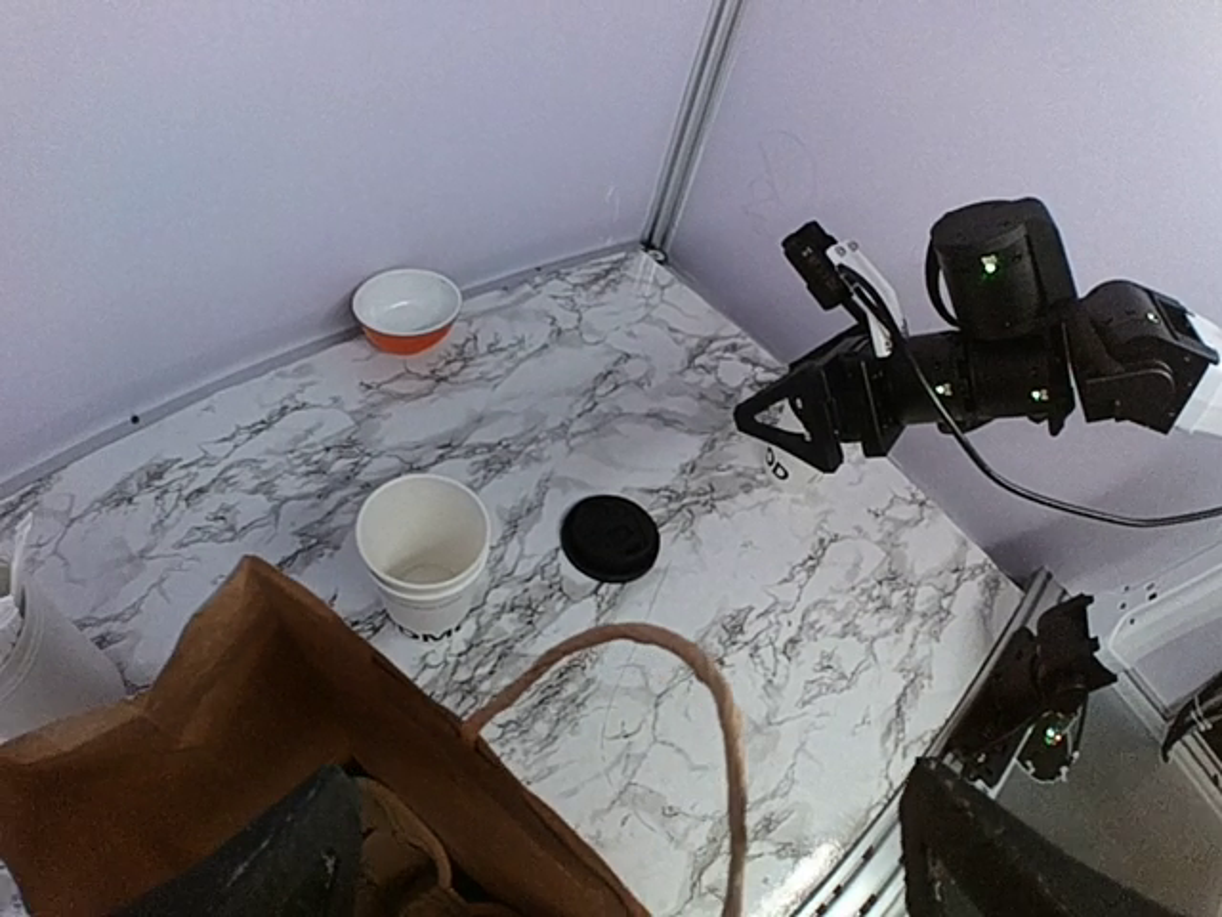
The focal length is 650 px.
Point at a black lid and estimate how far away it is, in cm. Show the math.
Pixel: (608, 535)
Opposite edges: (562, 538), (659, 538)
Span in pixels = 659 − 562 = 97 px
True span ≈ 8.6 cm
Distance from the camera = focal length × true span ÷ span in pixels = 650 × 8.6 ÷ 97 = 57.6 cm
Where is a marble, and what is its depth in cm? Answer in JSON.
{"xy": [850, 612], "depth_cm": 58.6}
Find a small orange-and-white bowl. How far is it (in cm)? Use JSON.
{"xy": [405, 306], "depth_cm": 68.2}
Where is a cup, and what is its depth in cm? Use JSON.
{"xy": [422, 526], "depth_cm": 43.9}
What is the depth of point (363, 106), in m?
0.512
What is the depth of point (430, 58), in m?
0.518
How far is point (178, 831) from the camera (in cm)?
19.3
